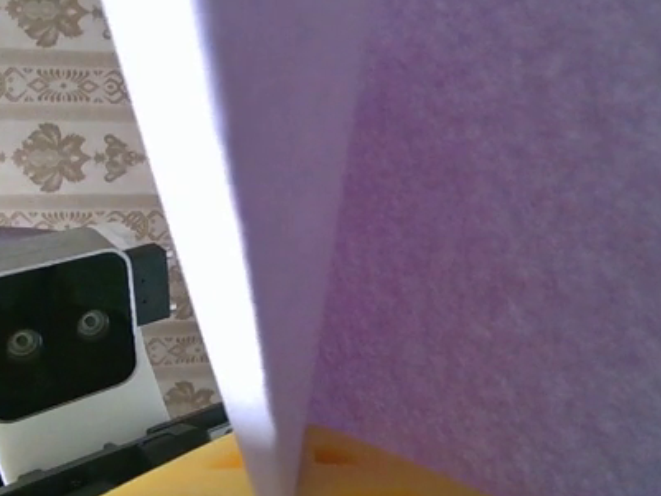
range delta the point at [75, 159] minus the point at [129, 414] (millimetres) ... 427
